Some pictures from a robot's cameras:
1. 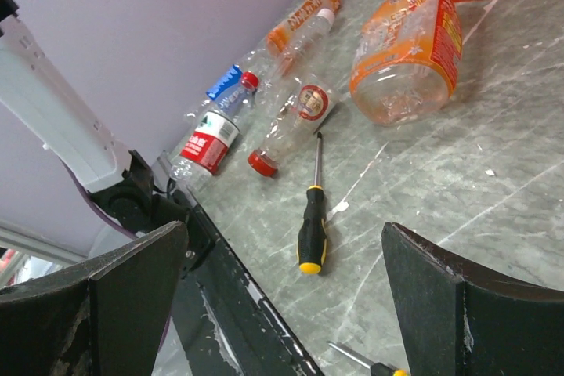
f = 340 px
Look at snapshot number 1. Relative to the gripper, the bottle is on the right.
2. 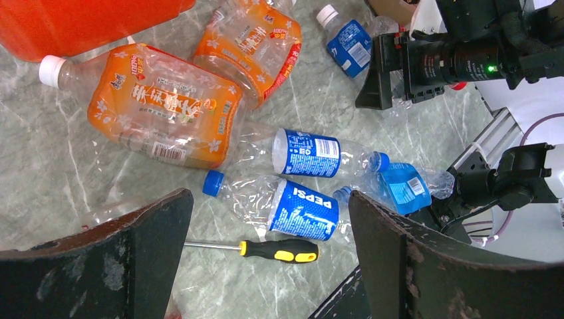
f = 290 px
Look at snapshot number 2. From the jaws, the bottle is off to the left as seen in the photo.
